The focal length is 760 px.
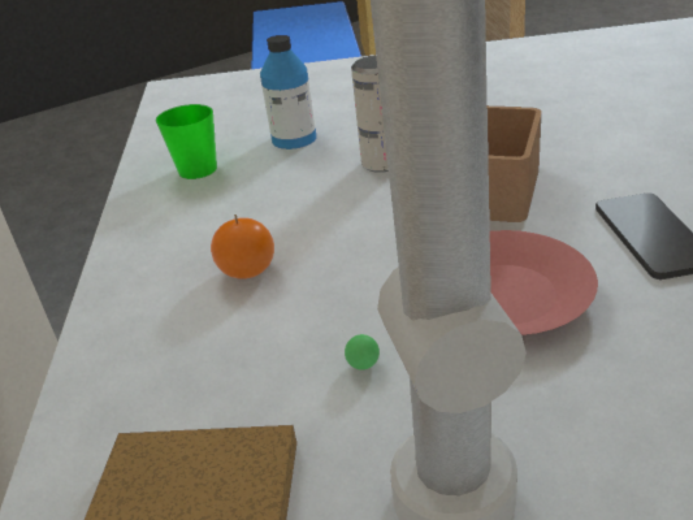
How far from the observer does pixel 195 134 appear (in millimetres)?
948

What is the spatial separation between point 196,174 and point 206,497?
53.8cm

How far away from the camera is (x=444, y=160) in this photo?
35.4 cm

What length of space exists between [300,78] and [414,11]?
691 mm

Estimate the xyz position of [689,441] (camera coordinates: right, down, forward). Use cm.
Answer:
(25.6, 13.6, 54.8)

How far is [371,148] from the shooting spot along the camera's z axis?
3.060ft

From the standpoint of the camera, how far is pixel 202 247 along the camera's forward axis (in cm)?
84.8

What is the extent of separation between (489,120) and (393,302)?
52.0 cm

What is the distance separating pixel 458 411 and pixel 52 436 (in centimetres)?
36.7

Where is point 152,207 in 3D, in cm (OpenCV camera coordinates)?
(-23.5, -6.4, 93.7)

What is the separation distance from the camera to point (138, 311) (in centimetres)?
76.1

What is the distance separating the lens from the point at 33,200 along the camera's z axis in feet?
8.314

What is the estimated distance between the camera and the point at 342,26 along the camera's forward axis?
1962mm

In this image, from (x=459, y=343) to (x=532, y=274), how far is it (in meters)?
0.354

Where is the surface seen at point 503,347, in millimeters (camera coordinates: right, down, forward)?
(87, 49, 413)

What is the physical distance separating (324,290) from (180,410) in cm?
19.2

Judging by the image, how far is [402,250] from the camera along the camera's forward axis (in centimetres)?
39.9

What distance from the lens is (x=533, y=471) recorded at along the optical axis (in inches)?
21.35
